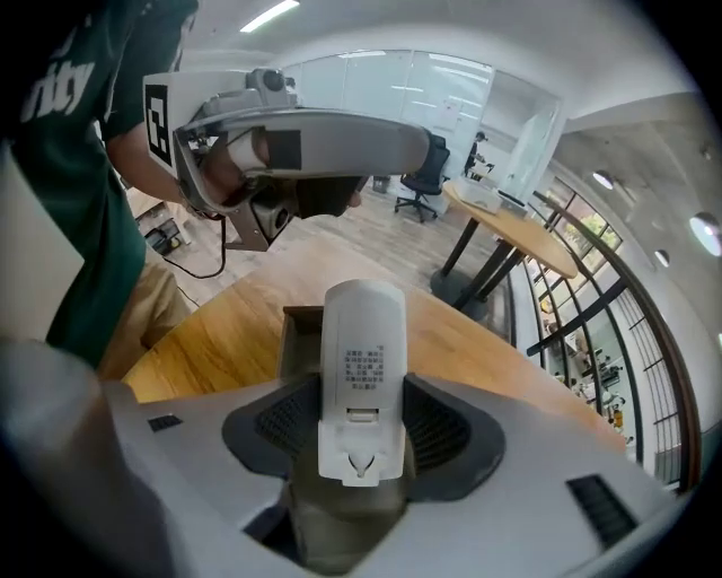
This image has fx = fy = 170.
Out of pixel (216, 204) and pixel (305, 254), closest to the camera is pixel (216, 204).
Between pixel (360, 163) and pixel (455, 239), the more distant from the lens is pixel (455, 239).
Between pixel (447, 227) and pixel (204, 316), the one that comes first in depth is pixel (204, 316).
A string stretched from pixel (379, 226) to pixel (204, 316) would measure 194.9cm.
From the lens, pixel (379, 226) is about 192.8cm away.
